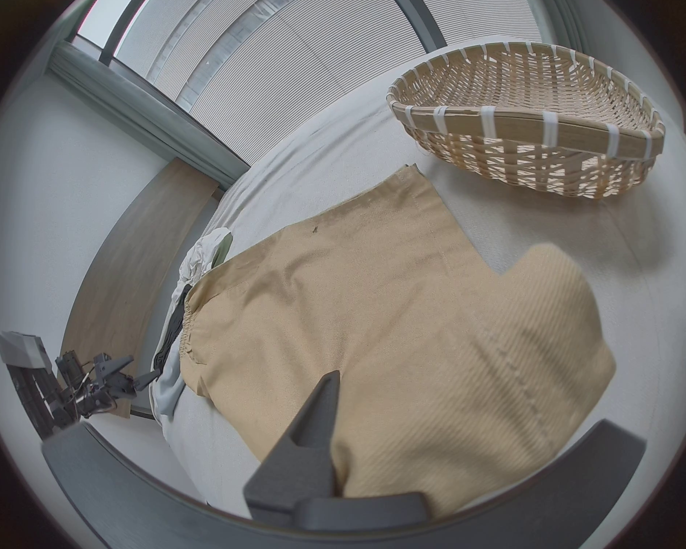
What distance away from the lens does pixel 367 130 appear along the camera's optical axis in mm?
310

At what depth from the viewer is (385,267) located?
0.155m

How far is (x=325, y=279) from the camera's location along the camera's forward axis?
18.1 cm

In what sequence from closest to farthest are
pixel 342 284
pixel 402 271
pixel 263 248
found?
pixel 402 271
pixel 342 284
pixel 263 248

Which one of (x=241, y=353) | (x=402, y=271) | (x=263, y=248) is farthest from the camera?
(x=263, y=248)

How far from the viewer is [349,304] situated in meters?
0.155

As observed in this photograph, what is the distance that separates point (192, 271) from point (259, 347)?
19.60 inches

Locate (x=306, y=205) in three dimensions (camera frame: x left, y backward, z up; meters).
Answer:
(0.059, -0.299, 0.113)

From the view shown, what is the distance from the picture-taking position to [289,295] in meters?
0.199

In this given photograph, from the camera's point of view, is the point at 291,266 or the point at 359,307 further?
the point at 291,266

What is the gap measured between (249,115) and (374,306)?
136.9 centimetres

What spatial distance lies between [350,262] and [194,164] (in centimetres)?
147.7

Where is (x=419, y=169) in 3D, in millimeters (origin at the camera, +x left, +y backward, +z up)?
(-84, -184, 116)

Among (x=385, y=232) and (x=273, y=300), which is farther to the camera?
(x=273, y=300)

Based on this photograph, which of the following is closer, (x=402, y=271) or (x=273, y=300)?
(x=402, y=271)

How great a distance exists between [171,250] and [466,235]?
48.67 inches

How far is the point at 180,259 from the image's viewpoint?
2.762 feet

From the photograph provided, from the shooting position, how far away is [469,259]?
117 millimetres

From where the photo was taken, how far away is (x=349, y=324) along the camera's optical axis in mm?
145

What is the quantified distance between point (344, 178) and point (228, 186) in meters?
1.326

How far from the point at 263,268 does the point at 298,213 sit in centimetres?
11.3

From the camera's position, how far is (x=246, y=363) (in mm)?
184

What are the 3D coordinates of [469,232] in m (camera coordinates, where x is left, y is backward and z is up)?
(-0.095, -0.125, 0.032)
